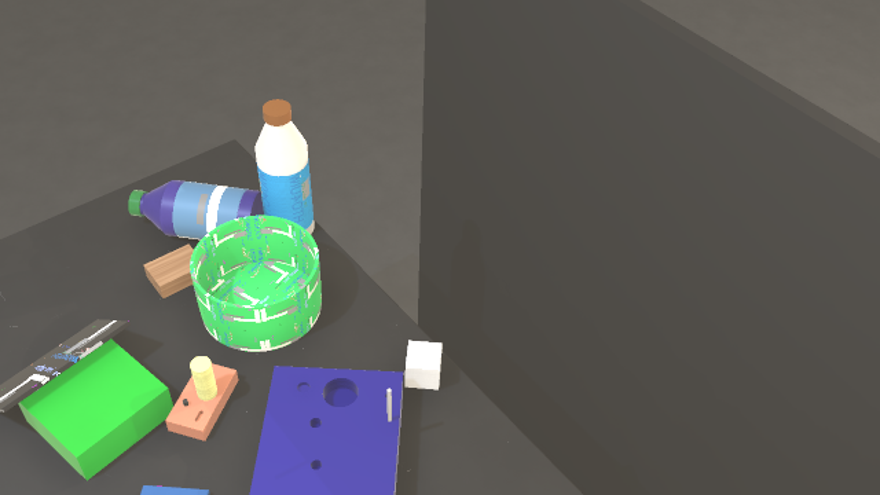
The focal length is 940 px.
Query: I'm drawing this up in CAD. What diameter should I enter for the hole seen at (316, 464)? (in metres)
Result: about 0.010 m
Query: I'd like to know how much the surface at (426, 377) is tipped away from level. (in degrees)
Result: about 90 degrees
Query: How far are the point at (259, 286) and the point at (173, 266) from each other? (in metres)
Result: about 0.097 m
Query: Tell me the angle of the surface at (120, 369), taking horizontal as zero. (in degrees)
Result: about 0 degrees
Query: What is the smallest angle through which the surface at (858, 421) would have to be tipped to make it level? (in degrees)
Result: about 90 degrees
